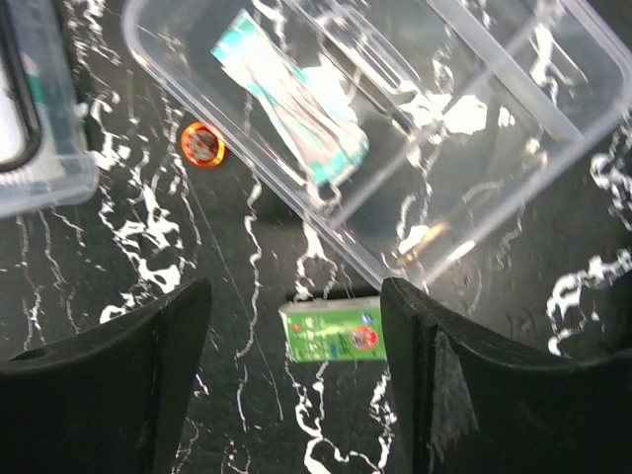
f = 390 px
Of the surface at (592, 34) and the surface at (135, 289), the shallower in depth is the surface at (592, 34).
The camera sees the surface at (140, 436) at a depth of 84 mm.
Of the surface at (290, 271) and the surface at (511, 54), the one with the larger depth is the surface at (290, 271).
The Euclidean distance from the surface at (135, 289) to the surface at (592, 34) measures 295 mm.
